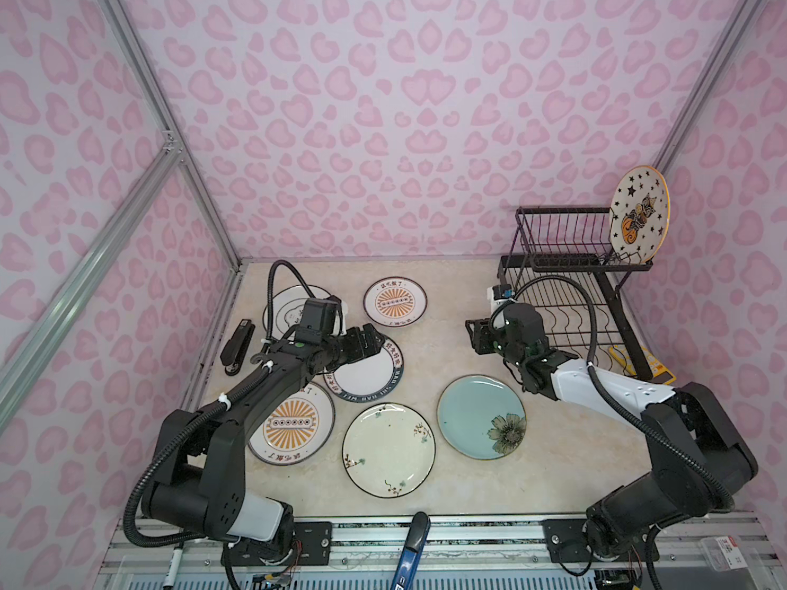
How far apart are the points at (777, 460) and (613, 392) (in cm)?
47.5
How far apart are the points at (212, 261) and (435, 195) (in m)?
0.67
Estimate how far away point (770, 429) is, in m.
0.75
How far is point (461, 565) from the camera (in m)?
0.73
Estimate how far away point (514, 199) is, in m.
1.10
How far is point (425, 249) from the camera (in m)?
1.24
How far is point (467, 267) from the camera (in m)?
1.20
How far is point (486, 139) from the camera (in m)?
0.98
